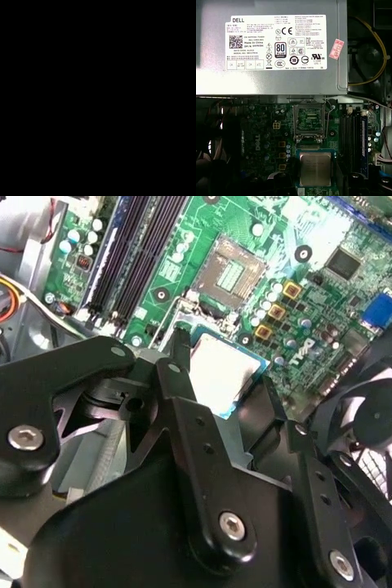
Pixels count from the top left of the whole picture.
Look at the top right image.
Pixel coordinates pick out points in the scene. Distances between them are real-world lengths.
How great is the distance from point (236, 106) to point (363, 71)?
0.215 meters

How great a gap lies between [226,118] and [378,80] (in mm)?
250

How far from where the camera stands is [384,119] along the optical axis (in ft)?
0.859

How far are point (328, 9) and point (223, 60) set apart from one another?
89 millimetres

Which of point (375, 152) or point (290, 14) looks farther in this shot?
point (375, 152)

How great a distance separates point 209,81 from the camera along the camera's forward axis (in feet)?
0.420

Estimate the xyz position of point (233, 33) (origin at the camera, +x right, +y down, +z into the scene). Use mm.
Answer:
(-46, -50, 127)

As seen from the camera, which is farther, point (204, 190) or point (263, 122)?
point (263, 122)

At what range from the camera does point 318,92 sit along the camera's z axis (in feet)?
0.404

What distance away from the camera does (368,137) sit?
0.245 m

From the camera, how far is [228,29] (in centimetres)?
12.8

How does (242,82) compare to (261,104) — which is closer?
(242,82)

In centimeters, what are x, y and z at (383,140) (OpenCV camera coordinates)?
(15.2, 7.3, 26.3)

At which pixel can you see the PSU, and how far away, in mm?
[261,49], 126 mm

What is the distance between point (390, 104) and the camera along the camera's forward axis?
0.235 metres

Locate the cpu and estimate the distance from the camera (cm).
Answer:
[315,168], 14.8 cm

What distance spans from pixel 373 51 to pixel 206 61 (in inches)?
9.95

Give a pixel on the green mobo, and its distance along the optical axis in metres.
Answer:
[265, 134], 0.263 metres

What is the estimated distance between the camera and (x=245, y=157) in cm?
26.7

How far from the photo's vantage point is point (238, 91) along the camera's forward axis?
127 millimetres
